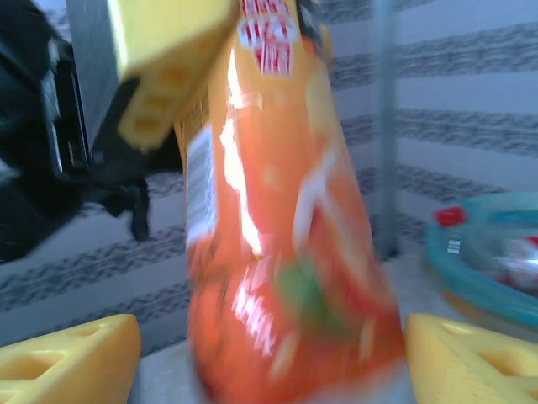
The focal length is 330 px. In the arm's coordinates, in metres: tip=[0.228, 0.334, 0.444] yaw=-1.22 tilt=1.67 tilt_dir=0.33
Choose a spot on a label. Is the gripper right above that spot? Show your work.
Label: pixel (200, 160)
Spot straight below the gripper: (271, 330)
Gap right in the image ~ -0.014 m
Gap up in the image ~ 0.022 m
Image right, in the arm's axes = (cos(yaw), sin(yaw)) = (cos(-1.22), sin(-1.22)) = (0.344, -0.939)
Image up, in the arm's axes = (-sin(yaw), cos(yaw)) = (0.939, 0.344)
Move = gap right * image right + gap up * image up = -0.014 * (0.344, -0.939) + 0.022 * (0.939, 0.344) = (0.016, 0.021) m
New position = tip + move = (0.228, 0.334) + (0.016, 0.021) = (0.244, 0.355) m
Length of the move = sqrt(0.016**2 + 0.021**2) = 0.026 m
Lined up (within 0.02 m)? 0.026 >= 0.02, so no
